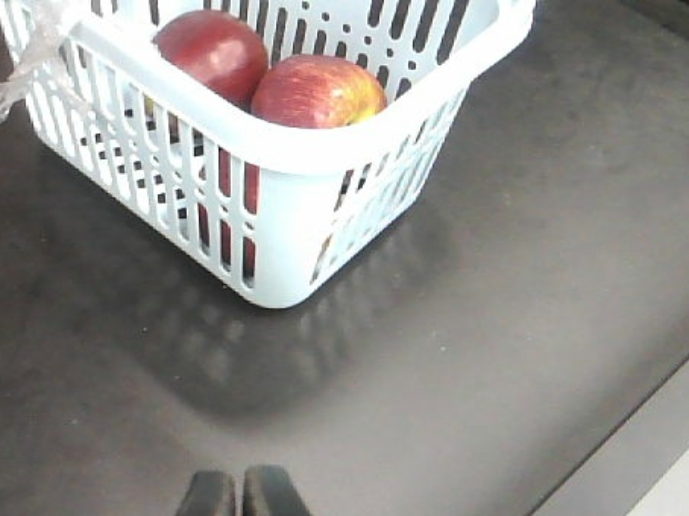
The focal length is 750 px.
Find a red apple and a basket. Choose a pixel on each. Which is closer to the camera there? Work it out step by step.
Red apple: at (308, 91), depth: about 42.9 cm
Basket: at (126, 117), depth: about 37.9 cm
Compare the depths: 37.9 < 42.9
Closer to the camera: basket
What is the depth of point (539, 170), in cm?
51.0
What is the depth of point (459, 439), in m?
0.393
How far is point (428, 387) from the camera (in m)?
0.410
